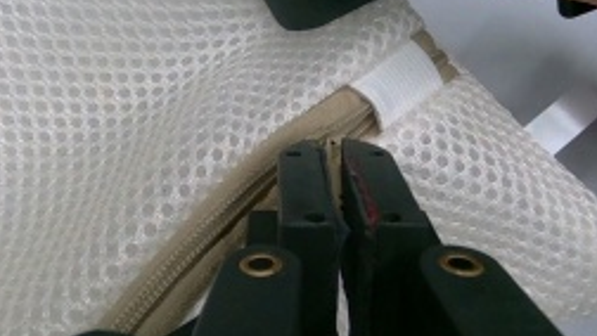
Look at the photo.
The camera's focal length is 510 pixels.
Q1. Could you figure out which of the spot at (422,311) and the spot at (546,261) is farther away?
[A] the spot at (546,261)
[B] the spot at (422,311)
A1. A

Q2. I need to know: is the spot at (543,181) nearer the camera than the spot at (167,287) is?
[A] Yes
[B] No
A2. B

Q3. Give me the depth of the spot at (148,313).
[A] 9.7cm
[B] 4.8cm
A3. A

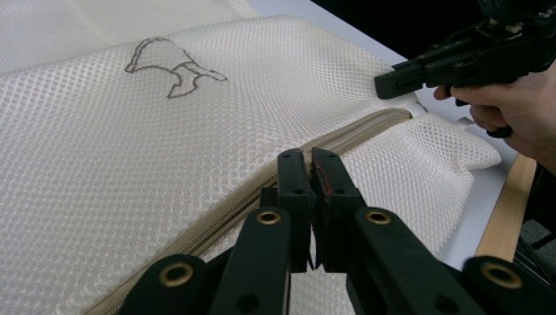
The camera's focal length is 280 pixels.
Q4. Could you figure out which of the spot at (320,80) and the spot at (158,281) is farther away?
[A] the spot at (158,281)
[B] the spot at (320,80)
A4. B

Q5. I need to know: is the spot at (289,181) nearer the camera than the spot at (215,50) is?
[A] No
[B] Yes
A5. B

Q6. Give me the depth of the spot at (300,75).
[A] 28.1cm
[B] 7.1cm
[C] 14.2cm
[D] 55.8cm
A6. A

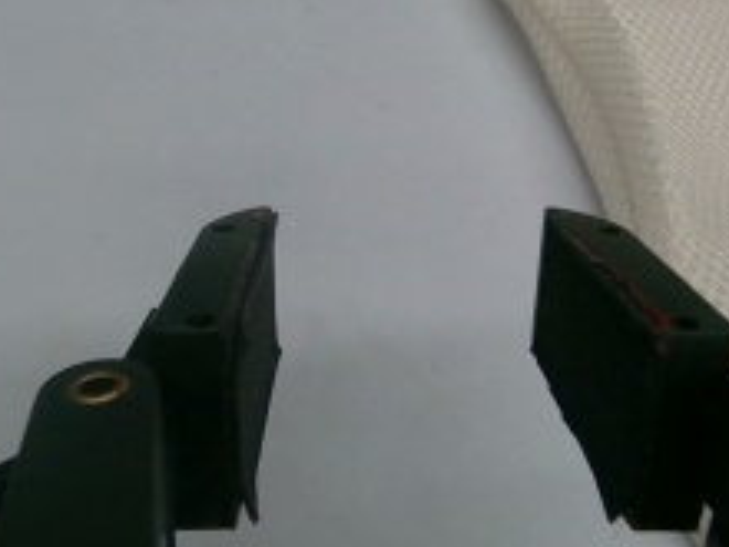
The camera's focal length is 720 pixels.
Q7. Could you figure out which of the spot at (263,227) and the spot at (296,130) is farther away?
[A] the spot at (263,227)
[B] the spot at (296,130)
A7. B

Q8. I need to know: is the spot at (588,515) nearer the camera than the spot at (147,160) is?
[A] Yes
[B] No
A8. A

Q9. Give me the depth of the spot at (634,91).
[A] 9.9cm
[B] 21.0cm
A9. B

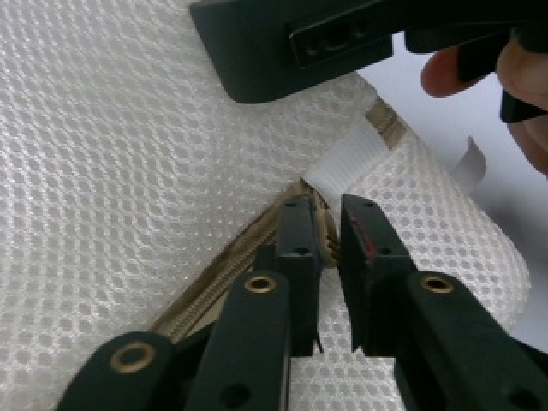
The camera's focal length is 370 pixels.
Q10. Could you figure out which of the spot at (53,175) and the spot at (382,278) is farther away?
[A] the spot at (53,175)
[B] the spot at (382,278)
A10. A

Q11. I need to know: is the spot at (300,382) nearer the camera than the spot at (379,350) is?
[A] Yes
[B] No
A11. B

Q12. Give me the depth of the spot at (317,177).
[A] 6.1cm
[B] 12.9cm
A12. B

